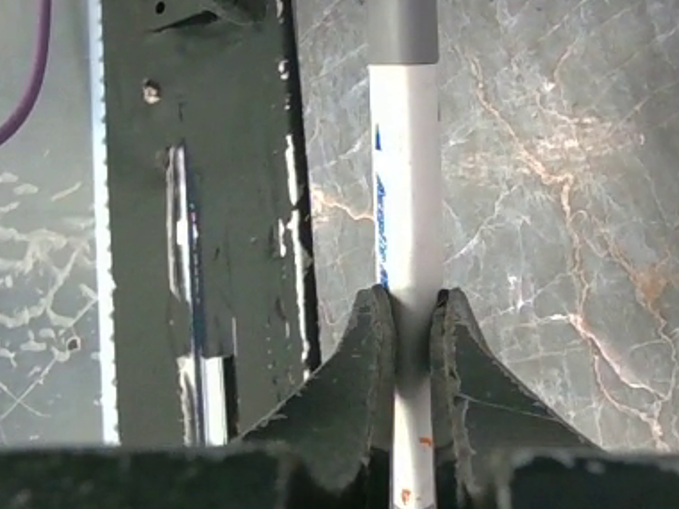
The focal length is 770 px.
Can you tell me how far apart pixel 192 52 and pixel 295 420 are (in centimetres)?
30.8

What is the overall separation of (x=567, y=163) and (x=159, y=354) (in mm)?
209

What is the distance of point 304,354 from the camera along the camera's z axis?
0.32m

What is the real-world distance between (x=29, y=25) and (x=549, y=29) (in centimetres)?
30.8

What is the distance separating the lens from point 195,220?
1.187 feet

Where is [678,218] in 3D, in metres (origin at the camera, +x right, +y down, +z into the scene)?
(0.109, -0.011, 0.237)

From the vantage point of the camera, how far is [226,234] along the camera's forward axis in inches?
13.83

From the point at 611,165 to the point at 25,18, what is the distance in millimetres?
346

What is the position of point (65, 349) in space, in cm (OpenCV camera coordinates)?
(-13.7, 4.7, 40.9)

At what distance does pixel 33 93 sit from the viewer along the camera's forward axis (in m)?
0.42

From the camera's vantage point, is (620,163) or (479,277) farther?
(479,277)

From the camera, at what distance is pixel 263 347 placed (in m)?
0.34

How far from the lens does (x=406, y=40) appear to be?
12.9 cm

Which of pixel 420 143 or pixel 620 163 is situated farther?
pixel 620 163

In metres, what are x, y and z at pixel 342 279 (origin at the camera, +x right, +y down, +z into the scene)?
(0.002, 0.010, 0.314)

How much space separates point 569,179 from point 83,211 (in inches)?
10.06

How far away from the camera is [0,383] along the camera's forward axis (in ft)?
1.44

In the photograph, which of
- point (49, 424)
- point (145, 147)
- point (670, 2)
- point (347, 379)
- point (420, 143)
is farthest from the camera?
point (49, 424)

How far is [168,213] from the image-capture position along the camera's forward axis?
36.7 cm

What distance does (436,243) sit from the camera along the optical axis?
139 mm

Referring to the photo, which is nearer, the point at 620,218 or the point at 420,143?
the point at 420,143

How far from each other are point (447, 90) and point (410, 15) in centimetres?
16.4

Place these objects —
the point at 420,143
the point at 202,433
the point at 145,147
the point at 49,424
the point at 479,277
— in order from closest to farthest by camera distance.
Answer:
1. the point at 420,143
2. the point at 479,277
3. the point at 202,433
4. the point at 145,147
5. the point at 49,424
